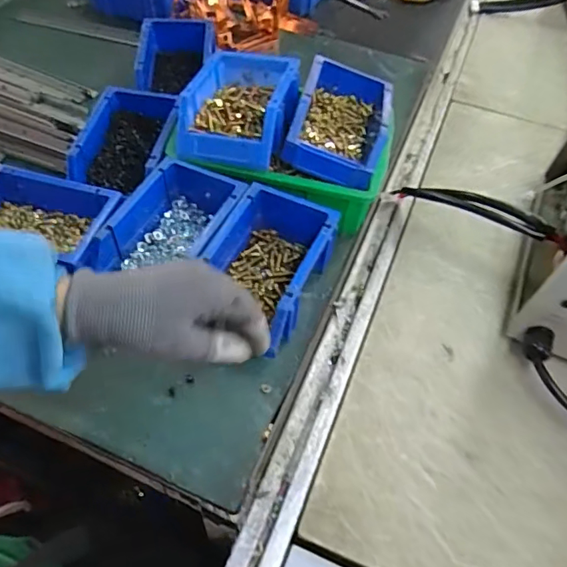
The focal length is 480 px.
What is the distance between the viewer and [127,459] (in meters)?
0.403

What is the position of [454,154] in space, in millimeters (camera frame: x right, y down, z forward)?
(248, -186, 710)

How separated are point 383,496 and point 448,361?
6.32 inches

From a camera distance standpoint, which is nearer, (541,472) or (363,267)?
(541,472)

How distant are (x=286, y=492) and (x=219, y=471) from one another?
6.4 centimetres

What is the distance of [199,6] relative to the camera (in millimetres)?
807

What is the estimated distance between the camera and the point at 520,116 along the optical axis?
2.578 ft

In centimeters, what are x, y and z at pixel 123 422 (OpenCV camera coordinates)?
(-14.2, 12.4, 41.9)

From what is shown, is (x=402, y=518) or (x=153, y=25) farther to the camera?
(x=153, y=25)

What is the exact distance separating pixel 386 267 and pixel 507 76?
502 mm

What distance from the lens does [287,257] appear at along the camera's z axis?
0.535 m

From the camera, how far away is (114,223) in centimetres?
47.2

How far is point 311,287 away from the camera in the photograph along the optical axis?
0.530 metres

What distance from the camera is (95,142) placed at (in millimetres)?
571

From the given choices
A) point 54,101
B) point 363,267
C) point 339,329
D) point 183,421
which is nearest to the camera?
point 183,421

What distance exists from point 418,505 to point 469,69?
747 millimetres

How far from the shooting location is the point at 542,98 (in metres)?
0.826

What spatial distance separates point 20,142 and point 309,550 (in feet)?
1.934

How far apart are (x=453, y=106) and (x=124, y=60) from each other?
0.544m

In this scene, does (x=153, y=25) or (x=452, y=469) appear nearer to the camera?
(x=452, y=469)

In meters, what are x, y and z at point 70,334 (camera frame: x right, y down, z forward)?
(-0.143, 0.034, 0.317)

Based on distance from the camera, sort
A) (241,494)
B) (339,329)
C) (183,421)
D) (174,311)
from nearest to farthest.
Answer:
(174,311) < (241,494) < (183,421) < (339,329)

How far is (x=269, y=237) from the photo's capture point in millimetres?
542
